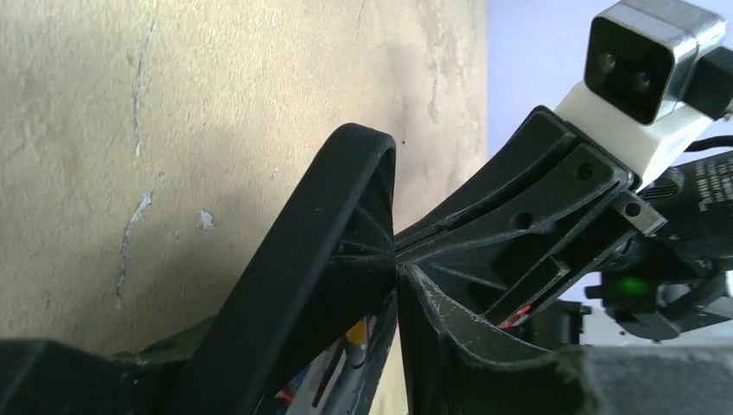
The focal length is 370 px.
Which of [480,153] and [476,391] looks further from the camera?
[480,153]

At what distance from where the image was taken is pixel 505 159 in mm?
179

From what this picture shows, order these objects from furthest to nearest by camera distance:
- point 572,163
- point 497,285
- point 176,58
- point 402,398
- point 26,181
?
point 402,398 → point 497,285 → point 572,163 → point 176,58 → point 26,181

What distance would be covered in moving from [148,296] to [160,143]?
0.137ft

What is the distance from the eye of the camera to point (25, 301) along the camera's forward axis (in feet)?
0.25

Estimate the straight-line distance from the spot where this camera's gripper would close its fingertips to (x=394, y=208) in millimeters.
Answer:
122

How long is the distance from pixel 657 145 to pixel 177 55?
18.8cm

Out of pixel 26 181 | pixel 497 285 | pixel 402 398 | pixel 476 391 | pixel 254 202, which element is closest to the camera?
pixel 476 391

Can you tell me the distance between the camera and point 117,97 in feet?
0.30

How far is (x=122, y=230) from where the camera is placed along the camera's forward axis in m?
0.09

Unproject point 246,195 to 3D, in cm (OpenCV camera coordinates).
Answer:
(-4.5, -0.5, 13.3)

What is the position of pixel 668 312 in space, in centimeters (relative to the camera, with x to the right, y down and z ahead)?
(19.5, 6.7, 24.1)

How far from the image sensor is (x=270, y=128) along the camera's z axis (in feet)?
0.47

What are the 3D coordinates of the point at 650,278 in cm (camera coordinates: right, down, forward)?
(18.3, 4.4, 24.1)

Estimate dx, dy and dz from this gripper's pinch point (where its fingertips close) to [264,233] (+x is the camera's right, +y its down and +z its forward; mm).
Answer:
(-34, -16, -6)

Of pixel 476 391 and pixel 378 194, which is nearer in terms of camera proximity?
pixel 476 391

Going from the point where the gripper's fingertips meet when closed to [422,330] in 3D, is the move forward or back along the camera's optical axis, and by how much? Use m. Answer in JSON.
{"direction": "back", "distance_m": 0.046}

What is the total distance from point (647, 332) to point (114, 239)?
313mm

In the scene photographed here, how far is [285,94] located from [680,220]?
0.21 metres

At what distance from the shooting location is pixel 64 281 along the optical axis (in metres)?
0.08

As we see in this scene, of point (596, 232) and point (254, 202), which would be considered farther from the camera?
point (596, 232)

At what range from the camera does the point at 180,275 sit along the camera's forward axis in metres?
0.11

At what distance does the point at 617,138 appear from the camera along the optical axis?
0.554 ft

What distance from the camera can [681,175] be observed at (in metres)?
0.20

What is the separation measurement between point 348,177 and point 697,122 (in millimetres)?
163

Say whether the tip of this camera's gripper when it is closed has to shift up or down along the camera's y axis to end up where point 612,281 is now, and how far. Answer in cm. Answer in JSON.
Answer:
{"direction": "down", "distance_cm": 2.4}
